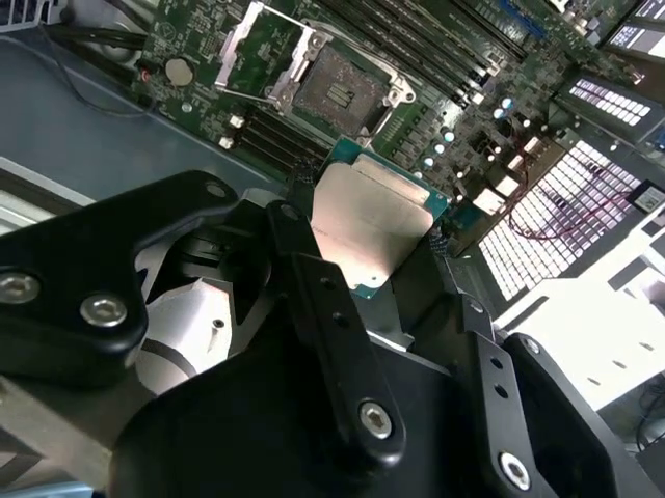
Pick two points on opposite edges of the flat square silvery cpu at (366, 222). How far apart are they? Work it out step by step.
Real size ≈ 4.2 cm
Edge pixels: (316, 184), (409, 254)
Size in pixels = sqrt((409 - 316)^2 + (254 - 184)^2) = 116 px
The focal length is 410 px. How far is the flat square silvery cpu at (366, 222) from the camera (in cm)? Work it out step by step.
Depth = focal length * real size / size in pixels = 410 * 4.2 / 116 = 14.8 cm
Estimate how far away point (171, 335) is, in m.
0.377
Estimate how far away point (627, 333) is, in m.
0.492
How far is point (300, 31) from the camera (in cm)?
29.0
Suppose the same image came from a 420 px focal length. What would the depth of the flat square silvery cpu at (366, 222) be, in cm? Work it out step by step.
Depth = focal length * real size / size in pixels = 420 * 4.2 / 116 = 15.2 cm
